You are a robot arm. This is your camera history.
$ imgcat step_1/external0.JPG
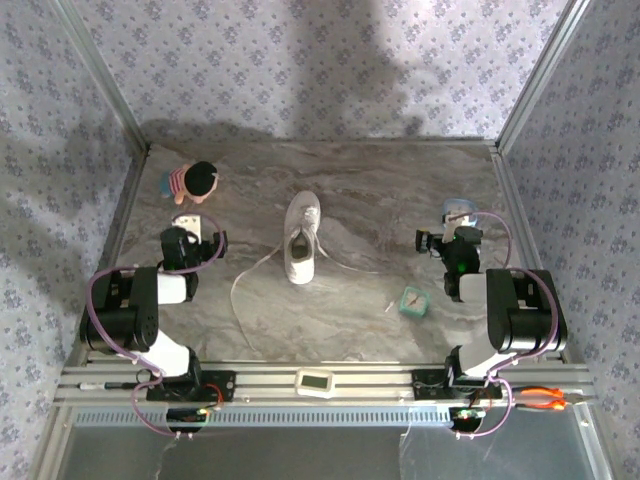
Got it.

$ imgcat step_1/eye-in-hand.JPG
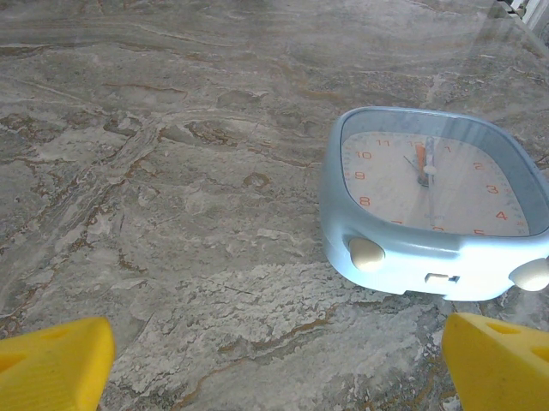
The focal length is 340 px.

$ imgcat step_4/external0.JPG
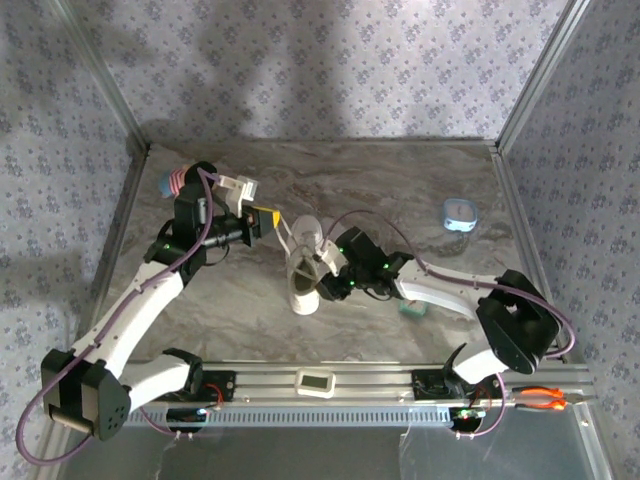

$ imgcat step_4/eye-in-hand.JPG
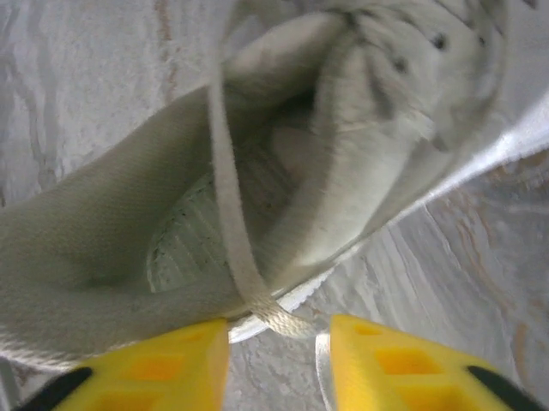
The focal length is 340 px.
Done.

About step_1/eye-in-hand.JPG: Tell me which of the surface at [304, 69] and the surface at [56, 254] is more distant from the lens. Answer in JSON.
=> {"answer": "surface at [304, 69]"}
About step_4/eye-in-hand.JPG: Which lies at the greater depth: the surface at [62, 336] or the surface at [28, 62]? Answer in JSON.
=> {"answer": "surface at [28, 62]"}
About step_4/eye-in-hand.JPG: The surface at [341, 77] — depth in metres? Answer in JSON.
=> {"answer_m": 0.074}
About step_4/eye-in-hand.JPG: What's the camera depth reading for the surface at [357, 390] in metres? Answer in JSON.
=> {"answer_m": 0.069}
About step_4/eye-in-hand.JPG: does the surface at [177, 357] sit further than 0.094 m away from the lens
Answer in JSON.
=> {"answer": false}
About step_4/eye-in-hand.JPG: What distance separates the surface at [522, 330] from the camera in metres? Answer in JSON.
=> {"answer_m": 0.140}
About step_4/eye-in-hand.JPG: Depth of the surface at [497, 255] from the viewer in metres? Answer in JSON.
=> {"answer_m": 0.149}
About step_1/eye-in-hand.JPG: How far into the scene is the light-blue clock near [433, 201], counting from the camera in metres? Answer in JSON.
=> {"answer_m": 0.137}
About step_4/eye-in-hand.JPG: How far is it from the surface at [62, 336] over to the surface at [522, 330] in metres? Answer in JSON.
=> {"answer_m": 0.168}
